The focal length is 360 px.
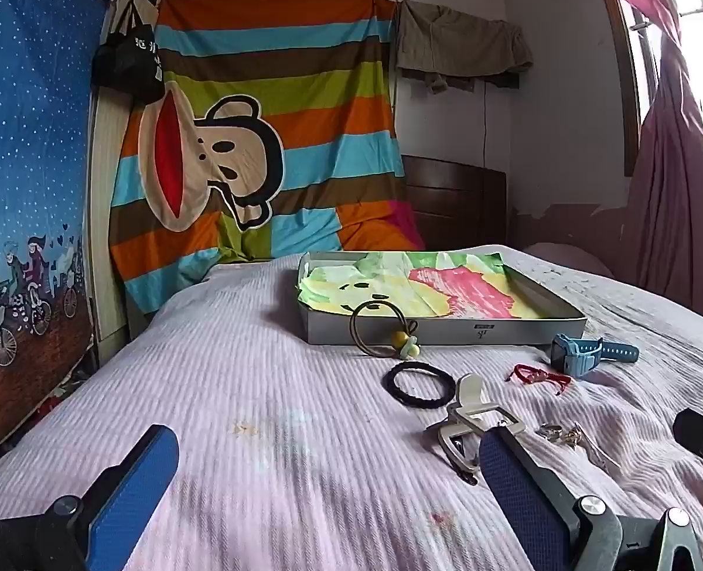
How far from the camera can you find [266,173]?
60.55 inches

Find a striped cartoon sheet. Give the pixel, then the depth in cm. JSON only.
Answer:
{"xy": [265, 141], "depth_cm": 155.3}

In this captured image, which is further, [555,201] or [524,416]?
[555,201]

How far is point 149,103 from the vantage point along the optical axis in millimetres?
1233

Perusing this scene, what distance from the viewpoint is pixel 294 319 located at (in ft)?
1.26

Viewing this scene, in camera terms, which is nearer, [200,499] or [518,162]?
[200,499]

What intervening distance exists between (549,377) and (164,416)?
0.32 metres

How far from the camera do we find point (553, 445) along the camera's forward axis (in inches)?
8.37

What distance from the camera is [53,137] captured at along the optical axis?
0.69 metres

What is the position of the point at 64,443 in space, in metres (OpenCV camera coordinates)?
(-0.144, 0.075, 0.126)

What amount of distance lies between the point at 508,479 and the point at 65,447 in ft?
0.63

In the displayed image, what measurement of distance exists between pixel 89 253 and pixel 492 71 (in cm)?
214.3

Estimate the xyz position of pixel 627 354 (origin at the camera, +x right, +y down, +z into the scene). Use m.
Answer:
(0.314, 0.066, 0.315)

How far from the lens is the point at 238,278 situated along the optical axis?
1.973ft

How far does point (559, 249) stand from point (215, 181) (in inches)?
55.74

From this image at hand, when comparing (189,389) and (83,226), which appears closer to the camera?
(189,389)

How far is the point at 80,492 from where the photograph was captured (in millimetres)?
101

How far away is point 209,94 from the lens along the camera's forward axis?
1446 millimetres
